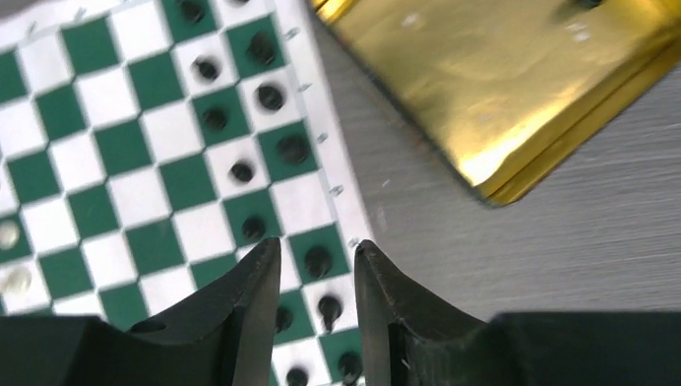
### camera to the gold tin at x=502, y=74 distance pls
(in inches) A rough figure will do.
11

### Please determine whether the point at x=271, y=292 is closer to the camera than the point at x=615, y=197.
yes

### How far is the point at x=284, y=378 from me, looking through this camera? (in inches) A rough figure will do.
12

